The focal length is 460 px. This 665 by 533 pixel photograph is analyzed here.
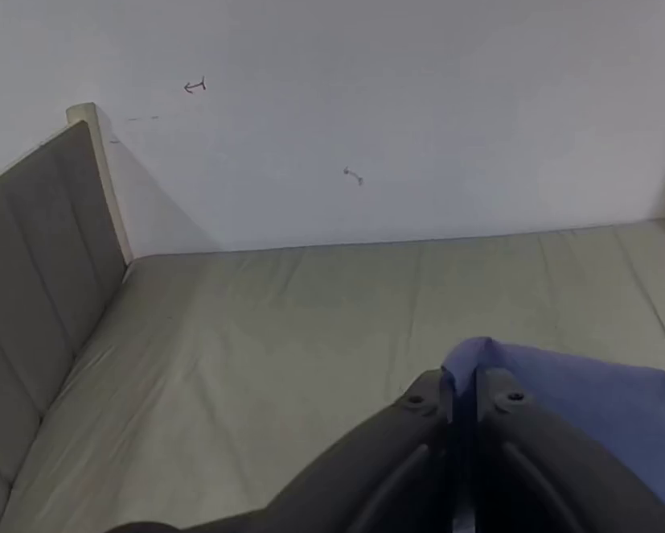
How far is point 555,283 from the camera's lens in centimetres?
87.8

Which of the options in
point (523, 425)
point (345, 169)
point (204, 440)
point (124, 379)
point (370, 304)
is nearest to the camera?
point (523, 425)

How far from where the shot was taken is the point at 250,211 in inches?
42.11

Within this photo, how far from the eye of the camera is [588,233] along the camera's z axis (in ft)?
3.332

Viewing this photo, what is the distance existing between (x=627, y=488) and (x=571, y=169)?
1080mm

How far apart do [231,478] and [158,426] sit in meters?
0.161

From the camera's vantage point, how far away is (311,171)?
1.009 metres

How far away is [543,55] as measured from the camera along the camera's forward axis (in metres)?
0.825

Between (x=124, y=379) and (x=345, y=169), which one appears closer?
(x=124, y=379)

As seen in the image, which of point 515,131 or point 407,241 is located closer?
point 515,131

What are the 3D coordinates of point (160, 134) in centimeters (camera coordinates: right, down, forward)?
(-39.9, -27.6, 97.6)

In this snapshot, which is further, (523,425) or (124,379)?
(124,379)

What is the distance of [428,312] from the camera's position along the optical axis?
856 mm

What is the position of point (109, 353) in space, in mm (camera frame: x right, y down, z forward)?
(-438, 177, 843)

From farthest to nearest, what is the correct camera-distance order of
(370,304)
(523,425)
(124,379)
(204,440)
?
(370,304), (124,379), (204,440), (523,425)

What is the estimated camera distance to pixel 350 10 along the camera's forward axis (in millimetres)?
810

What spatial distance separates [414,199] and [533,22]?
0.480 meters

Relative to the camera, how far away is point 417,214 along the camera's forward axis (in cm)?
105.5

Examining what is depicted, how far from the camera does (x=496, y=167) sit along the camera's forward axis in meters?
0.977

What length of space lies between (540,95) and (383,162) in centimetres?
38.4

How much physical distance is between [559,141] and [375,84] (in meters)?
0.450

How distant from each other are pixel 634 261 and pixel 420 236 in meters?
0.520

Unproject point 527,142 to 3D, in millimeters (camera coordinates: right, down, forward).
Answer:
(438, -277, 940)
